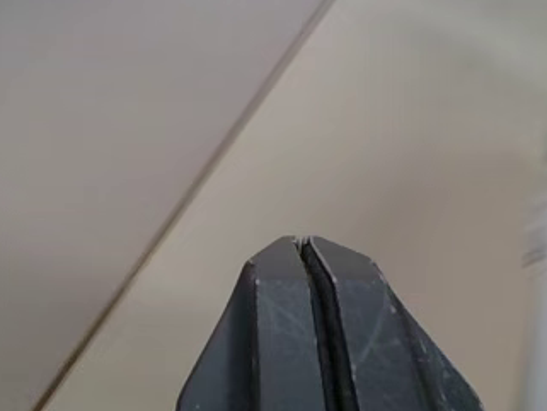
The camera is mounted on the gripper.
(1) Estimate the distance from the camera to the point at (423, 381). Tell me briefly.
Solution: Approximately 67 millimetres.
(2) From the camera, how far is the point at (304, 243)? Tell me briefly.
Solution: 87 millimetres or so.
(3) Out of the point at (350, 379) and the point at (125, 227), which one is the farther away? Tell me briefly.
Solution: It would be the point at (125, 227).
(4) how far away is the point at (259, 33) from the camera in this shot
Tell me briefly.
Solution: The camera is 247 millimetres from the point at (259, 33).
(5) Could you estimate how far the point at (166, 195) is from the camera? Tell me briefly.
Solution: Somewhere near 202 millimetres.
